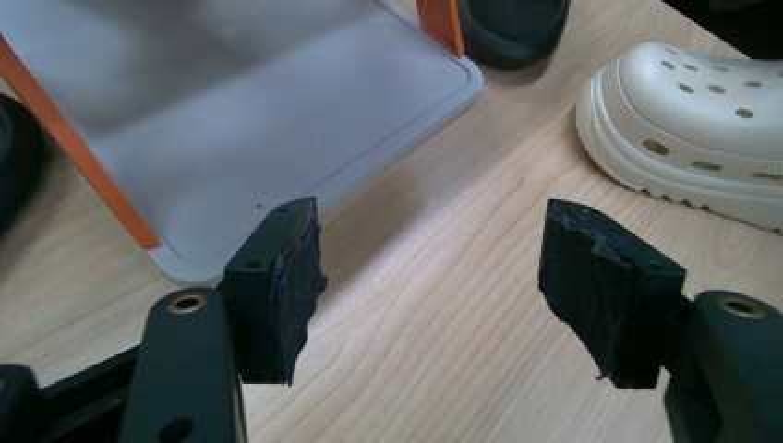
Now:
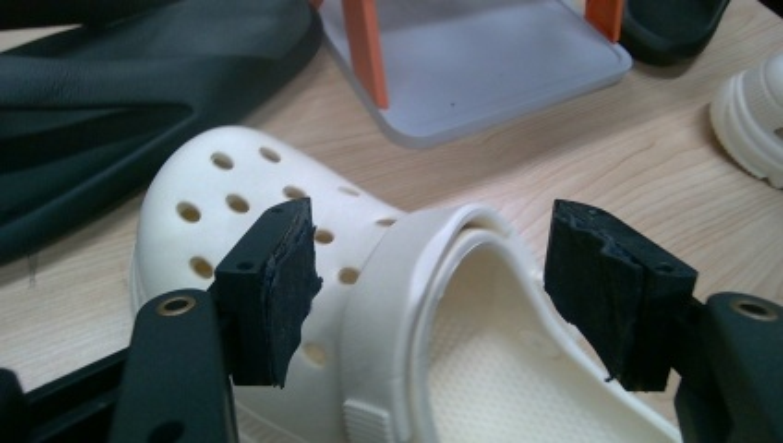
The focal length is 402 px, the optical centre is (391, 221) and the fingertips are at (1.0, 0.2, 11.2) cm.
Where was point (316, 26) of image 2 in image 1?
[32, 138]
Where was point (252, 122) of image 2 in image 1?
out of view
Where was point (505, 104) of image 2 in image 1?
[333, 182]
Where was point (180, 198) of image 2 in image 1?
out of view
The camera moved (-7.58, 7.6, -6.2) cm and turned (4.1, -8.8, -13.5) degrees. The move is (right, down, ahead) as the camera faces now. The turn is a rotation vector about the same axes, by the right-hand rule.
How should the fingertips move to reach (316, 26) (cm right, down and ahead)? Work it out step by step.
Match in image 1: (32, 138)
Lens distortion: small
Without the rotation = (32, 138) rotated by (-4.1, 8.8, 13.5) degrees = (156, 110)
Disparity in x = 156 - 316 = -160 px
Pixels from centre = 156 - 391 = -235 px
Depth = (focal length × move right - pixels from centre × move ahead) / disparity = (402 × (-7.58) - (-235) × (-6.2)) / (-160) = (-3047.16 - 1457) / (-160) = -4504.16 / (-160) = 28.2 cm
Right of the camera = (x - centre x) × depth / focal length = (316 - 391) × 28.2 / 402 = -5.3 cm
Down from the camera = (y - centre y) × depth / focal length = (26 - 221) × 28.2 / 402 = -13.7 cm
Offset = (right, down, depth) - fingertips = (-5.3, -13.7, 28.2) - (1.0, 0.2, 11.2) = (-6.3, -13.9, 17.0) cm
Would the fingertips close on that exact spot? no
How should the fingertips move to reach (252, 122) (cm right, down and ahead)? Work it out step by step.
Match in image 1: out of view, so can't triangulate
Depth by eye ≈ 24.9 cm
Right of the camera = (x - centre x) × depth / focal length = (252 - 391) × 24.9 / 402 = -8.6 cm
Down from the camera = (y - centre y) × depth / focal length = (122 - 221) × 24.9 / 402 = -6.1 cm
Offset = (right, down, depth) - fingertips = (-8.6, -6.1, 24.9) - (1.0, 0.2, 11.2) = (-9.6, -6.3, 13.7) cm
Would the fingertips close on that exact spot? no
